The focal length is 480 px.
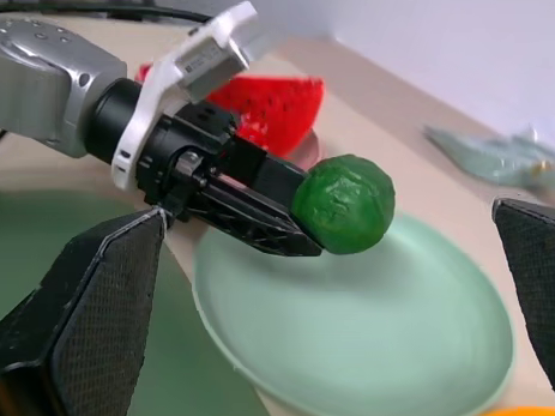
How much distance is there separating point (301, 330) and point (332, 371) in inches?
1.11

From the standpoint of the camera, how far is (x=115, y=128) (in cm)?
25.1

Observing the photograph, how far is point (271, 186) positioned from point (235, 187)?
0.125ft

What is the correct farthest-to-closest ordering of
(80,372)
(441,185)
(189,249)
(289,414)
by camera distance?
(441,185)
(189,249)
(289,414)
(80,372)

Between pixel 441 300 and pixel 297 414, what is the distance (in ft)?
0.462

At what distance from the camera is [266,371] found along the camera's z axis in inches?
9.20

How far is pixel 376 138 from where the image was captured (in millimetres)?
541

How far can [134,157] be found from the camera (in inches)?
9.64

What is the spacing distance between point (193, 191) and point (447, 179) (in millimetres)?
329

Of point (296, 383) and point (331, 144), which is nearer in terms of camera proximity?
point (296, 383)

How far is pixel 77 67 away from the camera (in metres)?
0.244

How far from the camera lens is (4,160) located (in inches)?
13.00

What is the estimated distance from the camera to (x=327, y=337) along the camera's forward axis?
262mm

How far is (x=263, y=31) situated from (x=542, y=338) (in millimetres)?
195

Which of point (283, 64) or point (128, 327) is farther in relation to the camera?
point (283, 64)

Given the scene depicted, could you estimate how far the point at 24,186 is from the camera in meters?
0.307

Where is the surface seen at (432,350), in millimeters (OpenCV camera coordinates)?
(89, 82, 271)

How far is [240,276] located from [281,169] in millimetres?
68

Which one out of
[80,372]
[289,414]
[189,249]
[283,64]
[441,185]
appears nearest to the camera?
[80,372]

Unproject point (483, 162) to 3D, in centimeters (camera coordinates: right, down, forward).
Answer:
(24.0, -5.3, 54.4)

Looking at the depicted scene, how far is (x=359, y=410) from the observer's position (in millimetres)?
226

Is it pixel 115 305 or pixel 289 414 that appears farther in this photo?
pixel 289 414

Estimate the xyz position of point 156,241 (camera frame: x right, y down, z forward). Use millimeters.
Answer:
(-25, 7, 98)
